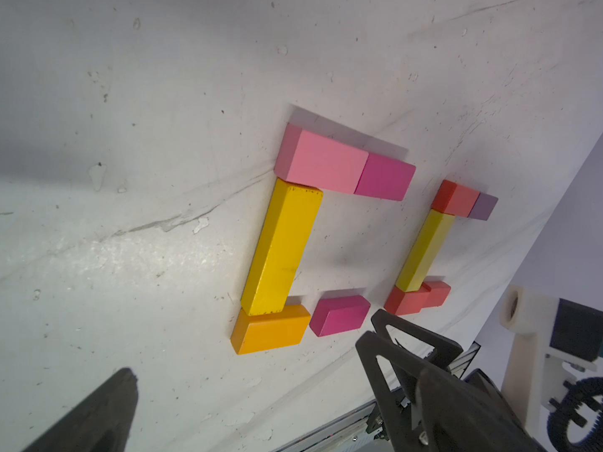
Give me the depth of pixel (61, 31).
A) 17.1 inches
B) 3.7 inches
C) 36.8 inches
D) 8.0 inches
B) 3.7 inches
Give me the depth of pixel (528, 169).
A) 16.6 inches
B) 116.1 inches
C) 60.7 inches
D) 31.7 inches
A) 16.6 inches
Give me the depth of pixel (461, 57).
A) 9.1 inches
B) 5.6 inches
A) 9.1 inches
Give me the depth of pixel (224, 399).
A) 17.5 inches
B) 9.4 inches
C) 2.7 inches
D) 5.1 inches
B) 9.4 inches
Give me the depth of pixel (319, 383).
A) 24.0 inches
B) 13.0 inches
B) 13.0 inches
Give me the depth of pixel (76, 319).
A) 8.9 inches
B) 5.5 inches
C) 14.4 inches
B) 5.5 inches
